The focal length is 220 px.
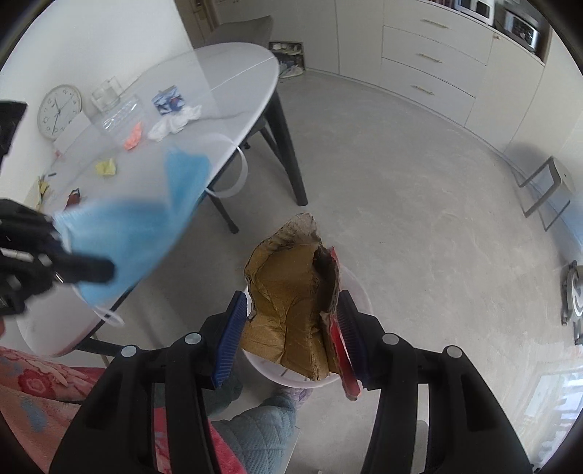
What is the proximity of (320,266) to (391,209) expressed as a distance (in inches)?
41.46

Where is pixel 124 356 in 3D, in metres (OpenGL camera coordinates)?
(-0.059, -0.041, -0.055)

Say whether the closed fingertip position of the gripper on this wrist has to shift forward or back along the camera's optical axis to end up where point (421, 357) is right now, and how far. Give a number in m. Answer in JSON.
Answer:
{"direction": "back", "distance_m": 0.068}

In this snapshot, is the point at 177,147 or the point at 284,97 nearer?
the point at 177,147

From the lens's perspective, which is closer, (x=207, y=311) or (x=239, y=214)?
(x=207, y=311)

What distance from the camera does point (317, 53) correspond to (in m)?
1.535

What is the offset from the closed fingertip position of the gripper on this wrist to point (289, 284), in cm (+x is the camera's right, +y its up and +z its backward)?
(-0.2, 1.3, 1.2)

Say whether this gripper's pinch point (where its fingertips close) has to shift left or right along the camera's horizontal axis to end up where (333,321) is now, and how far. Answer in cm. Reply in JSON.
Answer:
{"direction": "right", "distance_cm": 2.1}

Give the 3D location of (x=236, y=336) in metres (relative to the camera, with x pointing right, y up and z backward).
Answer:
(-0.024, -0.042, -0.091)

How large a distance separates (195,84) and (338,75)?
5.902 ft

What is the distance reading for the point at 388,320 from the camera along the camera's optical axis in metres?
0.824

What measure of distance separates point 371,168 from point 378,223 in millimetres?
349

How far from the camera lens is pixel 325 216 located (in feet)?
3.495

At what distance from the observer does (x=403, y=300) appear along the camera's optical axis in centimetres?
84.8

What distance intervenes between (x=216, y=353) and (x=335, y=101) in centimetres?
183.2

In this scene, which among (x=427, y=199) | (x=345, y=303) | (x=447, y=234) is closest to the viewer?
(x=345, y=303)

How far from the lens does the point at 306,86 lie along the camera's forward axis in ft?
5.363

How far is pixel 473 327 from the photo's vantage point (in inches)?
28.59

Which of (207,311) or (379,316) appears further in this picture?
(207,311)

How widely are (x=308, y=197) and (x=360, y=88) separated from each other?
4.189 ft

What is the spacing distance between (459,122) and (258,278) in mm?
1952

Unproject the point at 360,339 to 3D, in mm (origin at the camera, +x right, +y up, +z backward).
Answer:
(25, -35, -72)

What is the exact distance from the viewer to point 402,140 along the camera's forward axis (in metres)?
1.234

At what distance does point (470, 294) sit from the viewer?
79.3cm

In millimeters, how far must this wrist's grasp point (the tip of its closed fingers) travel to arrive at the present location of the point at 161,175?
277

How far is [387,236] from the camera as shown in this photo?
98.0cm

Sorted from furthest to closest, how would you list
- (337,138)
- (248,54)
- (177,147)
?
(337,138), (248,54), (177,147)
